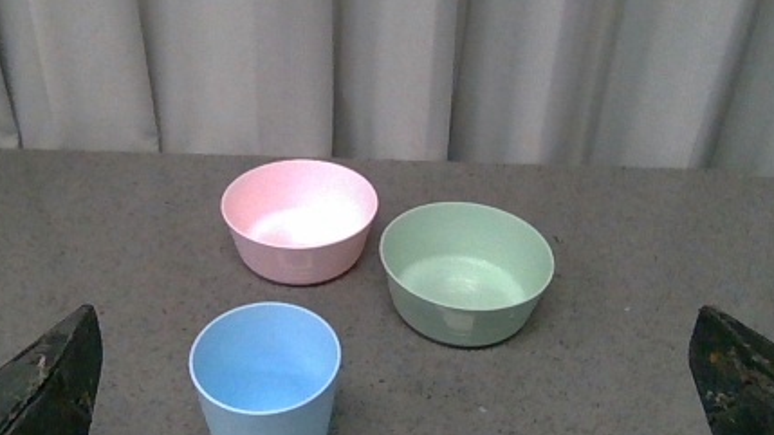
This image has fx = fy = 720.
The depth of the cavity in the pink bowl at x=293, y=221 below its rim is 4.4 cm.
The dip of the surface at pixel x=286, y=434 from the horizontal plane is 82 degrees.
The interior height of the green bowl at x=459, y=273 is 4.5 cm.
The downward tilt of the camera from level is 34 degrees.
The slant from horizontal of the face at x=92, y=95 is 82 degrees.
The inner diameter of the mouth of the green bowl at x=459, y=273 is 11.5 cm.
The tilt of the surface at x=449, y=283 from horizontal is 5 degrees.
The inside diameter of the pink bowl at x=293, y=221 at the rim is 11.6 cm.
